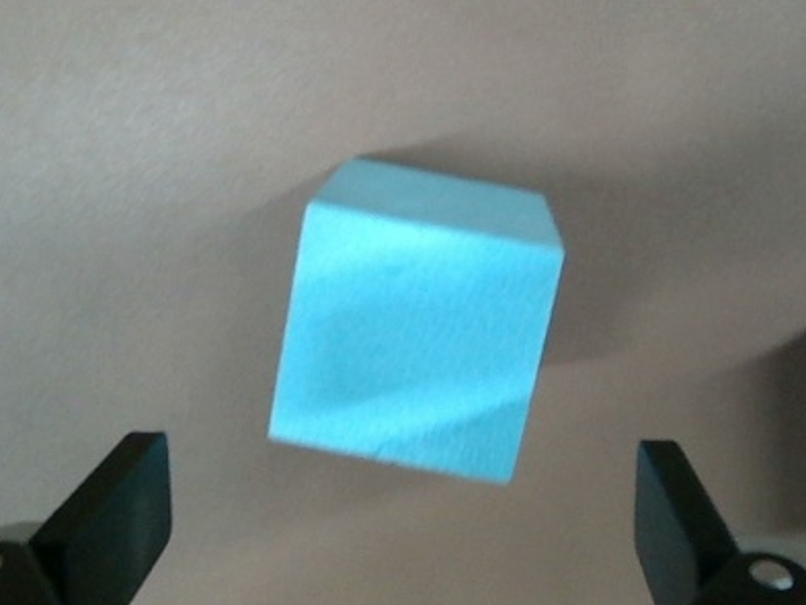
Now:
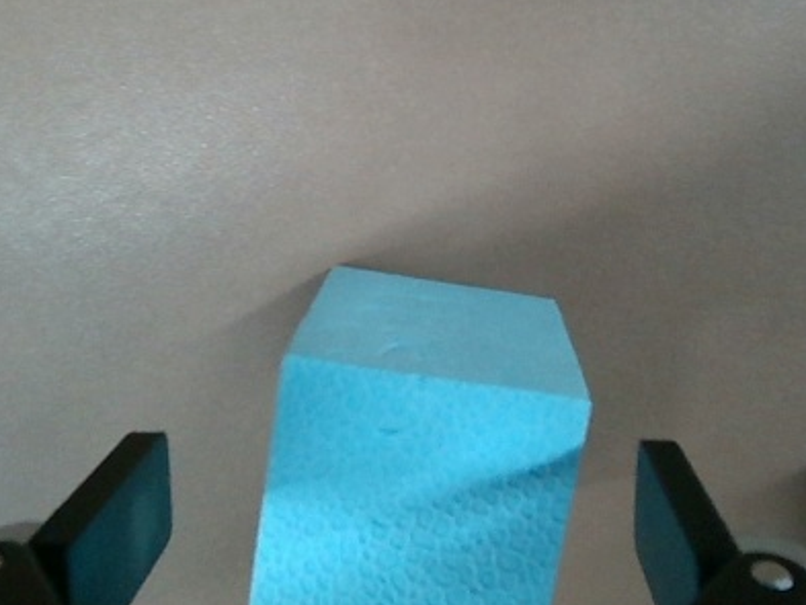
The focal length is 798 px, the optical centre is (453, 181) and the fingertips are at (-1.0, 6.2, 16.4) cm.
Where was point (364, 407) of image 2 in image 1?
[371, 250]
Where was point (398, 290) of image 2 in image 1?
[408, 176]
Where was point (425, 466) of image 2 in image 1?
[424, 301]
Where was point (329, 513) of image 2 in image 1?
[342, 341]
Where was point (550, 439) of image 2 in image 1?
[528, 282]
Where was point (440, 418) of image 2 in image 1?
[436, 262]
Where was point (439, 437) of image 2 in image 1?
[436, 278]
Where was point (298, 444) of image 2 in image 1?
[316, 279]
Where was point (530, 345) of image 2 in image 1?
[516, 216]
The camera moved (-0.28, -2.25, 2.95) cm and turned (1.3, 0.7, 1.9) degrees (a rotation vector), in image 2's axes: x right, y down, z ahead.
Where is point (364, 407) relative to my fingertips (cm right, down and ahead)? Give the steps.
Same point in image 1: (371, 250)
Lens distortion: small
Without the rotation = (371, 250) rotated by (-1.3, -0.7, -1.9) degrees = (364, 271)
Shift in y = 271 - 407 = -136 px
Pixels from centre = 271 - 181 = 90 px
Depth = (focal length * move down - pixels from centre * move ahead) / shift = (798 * (-2.25) - 90 * 2.95) / (-136) = (-1795.5 - 265.5) / (-136) = -2061 / (-136) = 15.2 cm
Right of the camera = (x - centre x) * depth / focal length = (364 - 453) * 15.2 / 798 = -1.7 cm
Down from the camera = (y - centre y) * depth / focal length = (407 - 181) * 15.2 / 798 = 4.3 cm
Offset = (right, down, depth) - fingertips = (-1.7, 4.3, 15.2) - (-1.0, 6.2, 16.4) = (-0.7, -1.9, -1.2) cm
Between the fingers? no
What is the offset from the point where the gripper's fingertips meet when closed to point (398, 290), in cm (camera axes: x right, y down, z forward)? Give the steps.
Same point in image 1: (408, 176)
Lens distortion: small
Without the rotation = (408, 176) rotated by (-1.3, -0.7, -1.9) degrees = (398, 196)
Shift in y = 196 - 290 = -94 px
Pixels from centre = 196 - 181 = 15 px
Depth = (focal length * move down - pixels from centre * move ahead) / shift = (798 * (-2.25) - 15 * 2.95) / (-94) = (-1795.5 - 44.25) / (-94) = -1839.75 / (-94) = 19.6 cm
Right of the camera = (x - centre x) * depth / focal length = (398 - 453) * 19.6 / 798 = -1.4 cm
Down from the camera = (y - centre y) * depth / focal length = (290 - 181) * 19.6 / 798 = 2.7 cm
Offset = (right, down, depth) - fingertips = (-1.4, 2.7, 19.6) - (-1.0, 6.2, 16.4) = (-0.4, -3.5, 3.2) cm
Between the fingers? no
